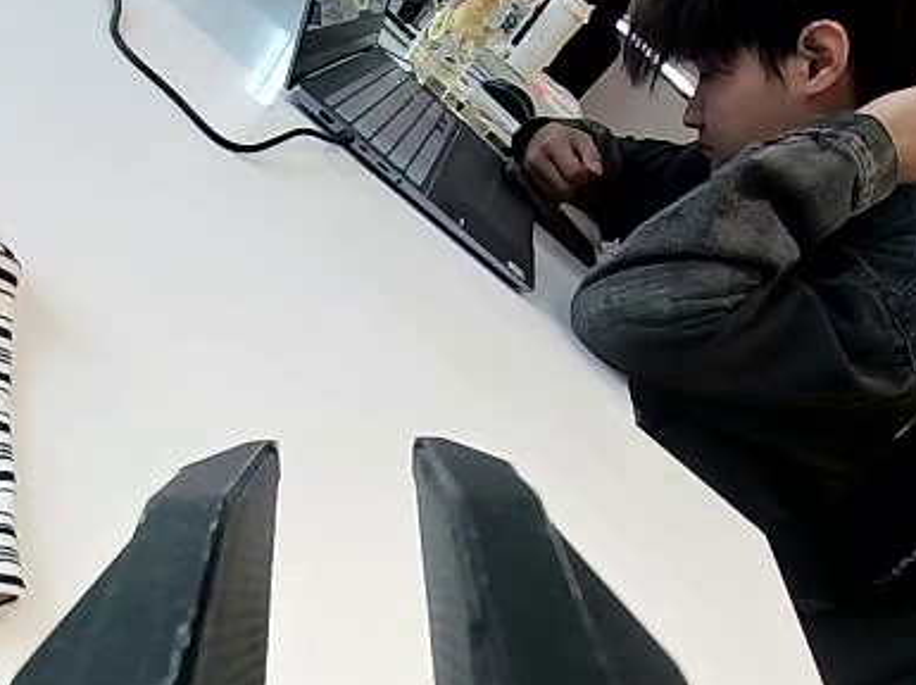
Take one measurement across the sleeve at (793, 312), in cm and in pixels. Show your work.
Actual size ≈ 20.5 cm
Edges: (697, 188), (864, 402)
Apparent size = √((864 - 697)² + (402 - 188)²) = 271 px
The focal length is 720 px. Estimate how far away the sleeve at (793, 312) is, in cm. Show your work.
Depth = focal length × actual size / apparent size = 720 × 20.5 / 271 = 54.5 cm
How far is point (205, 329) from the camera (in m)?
0.289
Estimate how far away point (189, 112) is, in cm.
40.1
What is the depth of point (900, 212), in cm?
58.3
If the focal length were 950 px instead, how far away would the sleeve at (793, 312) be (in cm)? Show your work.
Depth = focal length × actual size / apparent size = 950 × 20.5 / 271 = 71.9 cm
